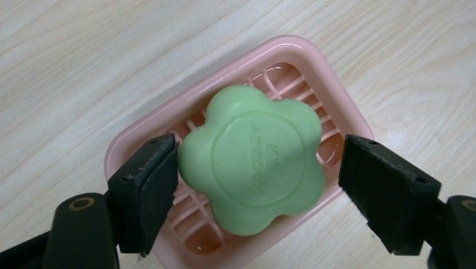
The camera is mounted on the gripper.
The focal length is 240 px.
Question: Determine the 3D coordinates of the green flower-shaped soap in the camera frame, defined as x right, y down, z forward, and express them in cm.
Answer: (0.4, 1.2, 9.9)

